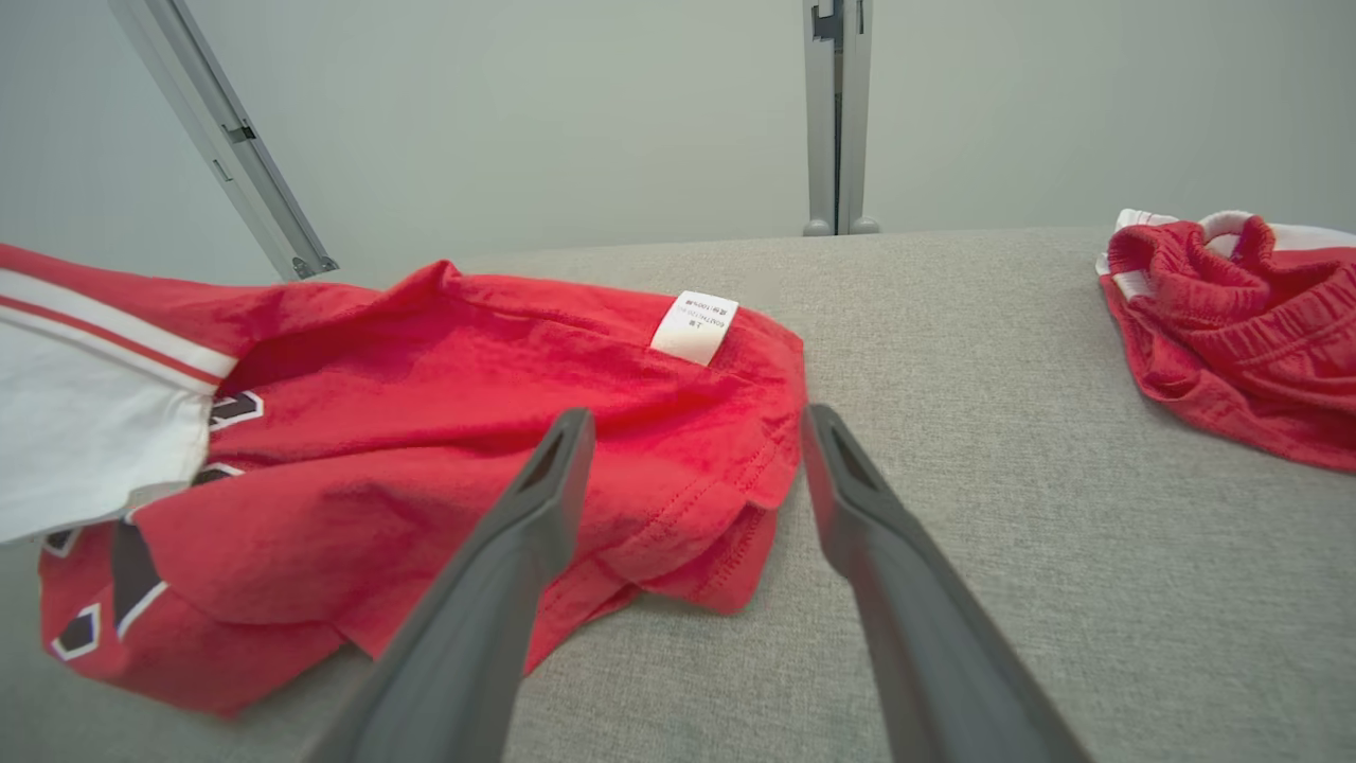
Is it false that the garment at (1226, 287) sits left of the photo's centre?
Yes
Which side, right or left, should the arm veer to avoid clipping the garment at (1226, 287)?
Left
